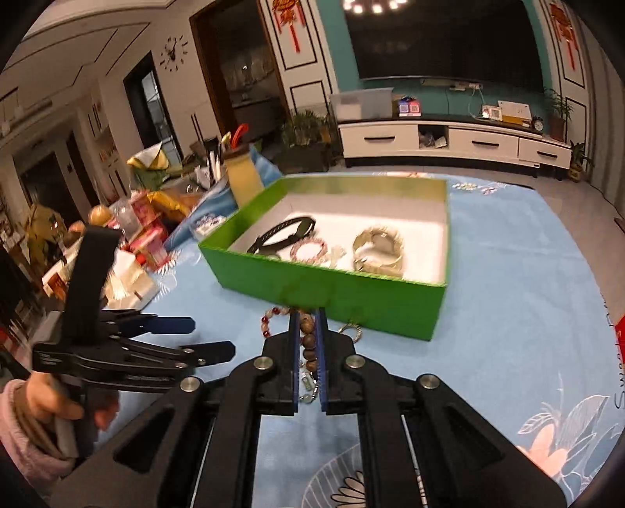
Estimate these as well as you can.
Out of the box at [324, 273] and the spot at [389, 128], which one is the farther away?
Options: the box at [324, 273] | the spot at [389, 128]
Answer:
the spot at [389, 128]
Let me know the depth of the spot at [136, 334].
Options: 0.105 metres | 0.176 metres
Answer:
0.176 metres
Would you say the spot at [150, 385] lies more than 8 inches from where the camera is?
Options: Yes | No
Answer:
No
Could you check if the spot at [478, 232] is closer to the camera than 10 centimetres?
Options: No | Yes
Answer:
No
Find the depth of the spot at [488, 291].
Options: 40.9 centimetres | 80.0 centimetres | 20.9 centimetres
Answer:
20.9 centimetres
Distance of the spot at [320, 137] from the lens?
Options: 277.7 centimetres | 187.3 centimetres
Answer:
187.3 centimetres
